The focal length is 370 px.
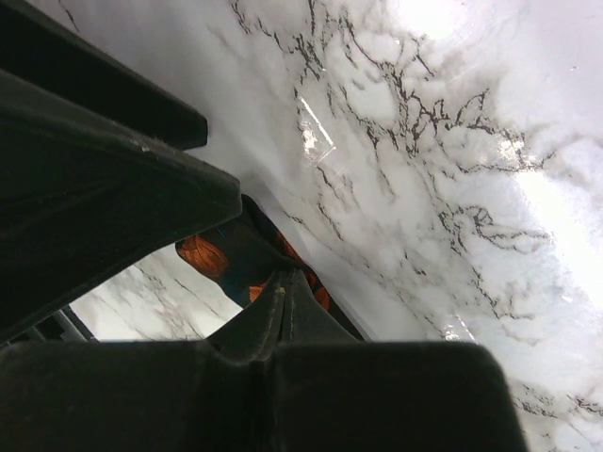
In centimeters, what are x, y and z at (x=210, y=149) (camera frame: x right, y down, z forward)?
(-3.7, -3.1, 14.5)

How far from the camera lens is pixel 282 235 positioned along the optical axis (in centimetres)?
14.9

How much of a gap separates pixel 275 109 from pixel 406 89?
0.045 meters

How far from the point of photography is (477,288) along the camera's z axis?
0.445 feet

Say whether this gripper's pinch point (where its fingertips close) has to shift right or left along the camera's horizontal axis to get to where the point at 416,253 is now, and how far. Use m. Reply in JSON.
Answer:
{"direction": "right", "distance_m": 0.048}

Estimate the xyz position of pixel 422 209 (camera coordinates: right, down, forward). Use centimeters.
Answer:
(4.2, -0.7, 13.1)

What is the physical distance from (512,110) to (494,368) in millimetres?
105

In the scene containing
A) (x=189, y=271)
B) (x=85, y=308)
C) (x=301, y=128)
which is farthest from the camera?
(x=85, y=308)

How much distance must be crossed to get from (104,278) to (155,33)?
0.093 meters

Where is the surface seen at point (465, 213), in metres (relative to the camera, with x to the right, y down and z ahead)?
(0.056, -0.005, 0.127)

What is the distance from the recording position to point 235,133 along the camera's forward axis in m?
0.139

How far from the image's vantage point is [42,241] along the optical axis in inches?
3.27

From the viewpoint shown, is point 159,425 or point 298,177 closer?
point 159,425

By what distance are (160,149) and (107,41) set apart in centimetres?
8.5

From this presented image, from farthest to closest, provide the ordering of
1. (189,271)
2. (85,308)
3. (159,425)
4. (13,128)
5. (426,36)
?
(85,308)
(189,271)
(426,36)
(13,128)
(159,425)

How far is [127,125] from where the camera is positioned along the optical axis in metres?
0.121

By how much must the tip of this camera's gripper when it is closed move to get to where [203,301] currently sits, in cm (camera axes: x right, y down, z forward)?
(-4.1, 1.5, 2.5)

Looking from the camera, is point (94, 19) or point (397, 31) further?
point (94, 19)

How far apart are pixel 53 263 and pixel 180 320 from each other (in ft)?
0.333

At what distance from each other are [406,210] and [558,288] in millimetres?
59

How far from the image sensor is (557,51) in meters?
0.104

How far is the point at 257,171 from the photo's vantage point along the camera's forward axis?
5.62 inches

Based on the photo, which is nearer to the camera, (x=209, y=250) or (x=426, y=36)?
(x=426, y=36)

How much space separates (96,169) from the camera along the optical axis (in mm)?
78

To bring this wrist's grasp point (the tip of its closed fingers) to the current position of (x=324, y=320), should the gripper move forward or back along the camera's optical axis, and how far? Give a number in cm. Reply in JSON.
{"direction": "back", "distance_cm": 5.8}

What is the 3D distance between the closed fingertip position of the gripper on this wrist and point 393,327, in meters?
0.048

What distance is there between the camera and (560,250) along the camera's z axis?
4.86 inches
